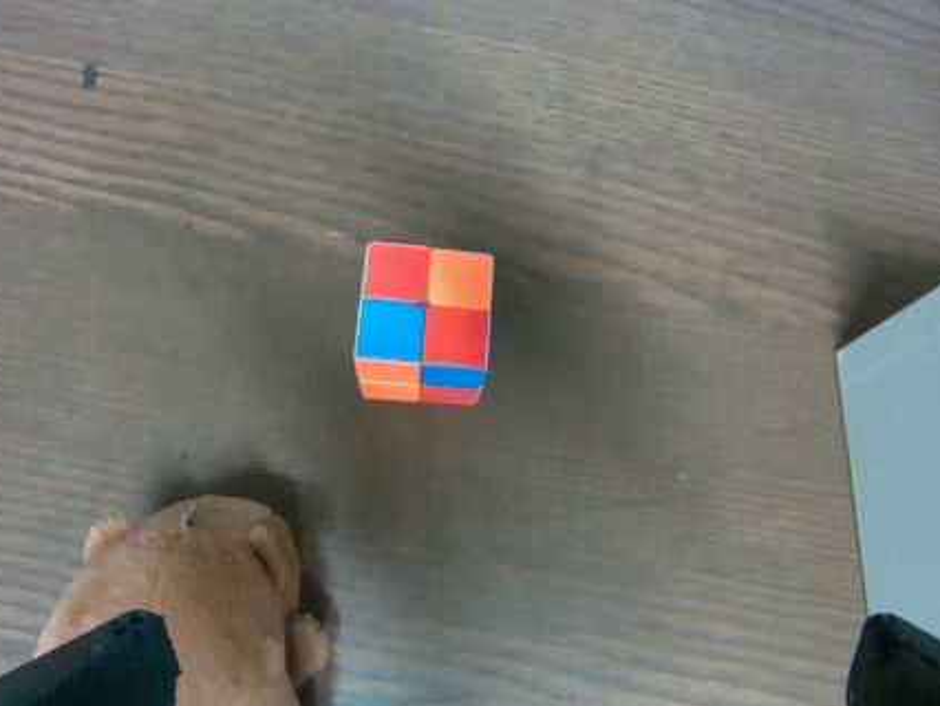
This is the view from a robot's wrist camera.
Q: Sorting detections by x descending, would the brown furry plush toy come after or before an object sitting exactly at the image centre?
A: after
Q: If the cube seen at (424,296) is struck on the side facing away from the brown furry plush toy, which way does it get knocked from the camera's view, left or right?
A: left
